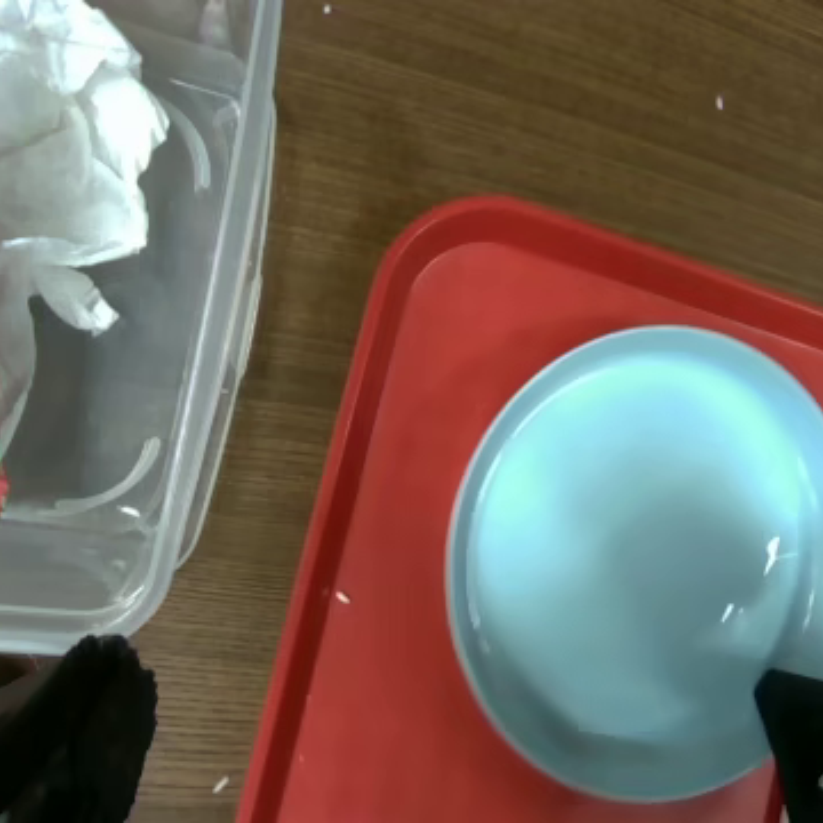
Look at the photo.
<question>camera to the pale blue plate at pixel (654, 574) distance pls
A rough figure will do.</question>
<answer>31 cm from the camera.</answer>
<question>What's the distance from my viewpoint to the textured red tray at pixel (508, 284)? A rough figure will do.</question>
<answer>Looks like 30 cm.</answer>
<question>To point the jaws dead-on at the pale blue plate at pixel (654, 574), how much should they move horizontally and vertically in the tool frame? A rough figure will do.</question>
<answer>Go 6 cm to the right and 12 cm down.</answer>
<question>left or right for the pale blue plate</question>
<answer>The pale blue plate? right.</answer>
